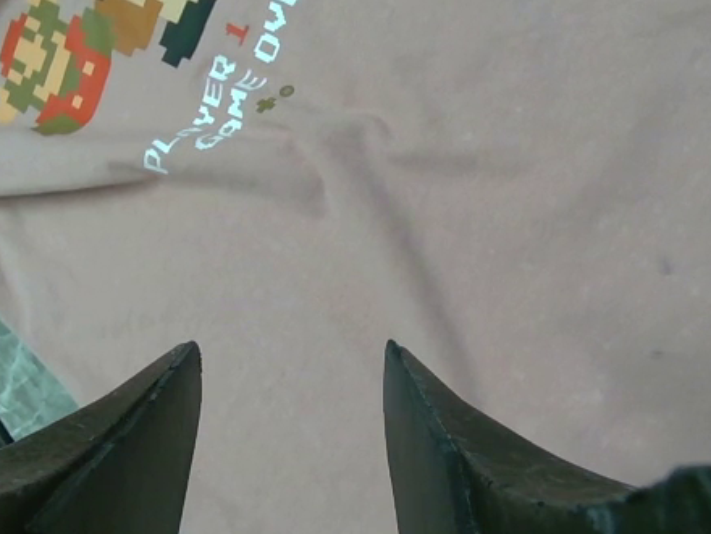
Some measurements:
So how far away from us is the point at (241, 489) in this picture? Round it. Reply in plain English.
Answer: Roughly 31cm.
So how far away from us is the point at (283, 282) in this picture? Round it. Reply in plain English.
Answer: Roughly 30cm.
So how far away from us is the point at (485, 479) in this picture? Round it. Reply in plain English.
Answer: Roughly 7cm.
So how far away from us is the point at (501, 481) in this picture? Round it. Reply in plain English.
Answer: Roughly 7cm.
So how far away from us is the point at (47, 25) in this picture? Round it. Reply in plain English.
Answer: Roughly 37cm.
So how far away from us is the point at (39, 345) in this picture? Round it. Reply in plain English.
Answer: Roughly 38cm.
Please report the distance between the lens and the point at (706, 296). Round it. Reply in plain English.
Answer: Maybe 23cm.
What's the 3D distance the point at (241, 489) to the point at (501, 481)? Round it. Reply in plain English.
Answer: Roughly 27cm.
